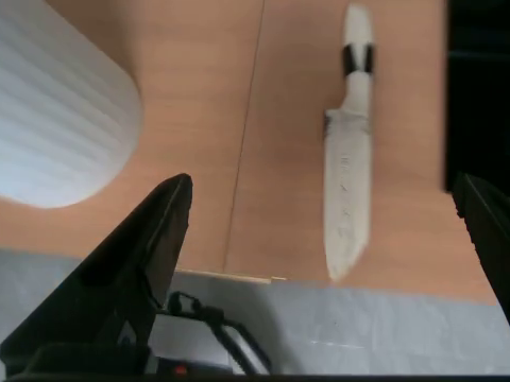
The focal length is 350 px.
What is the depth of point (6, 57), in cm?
20.6
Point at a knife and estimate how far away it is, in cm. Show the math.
Position in the image: (347, 207)
Edges: (324, 143), (371, 144)
Size in the image = √((371 - 324)² + (144 - 143)²) = 47 px
Physical size ≈ 4.5 cm
Depth = focal length × physical size / size in the image = 350 × 4.5 / 47 = 33.5 cm
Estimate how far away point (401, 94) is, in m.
0.353
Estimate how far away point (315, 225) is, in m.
0.324
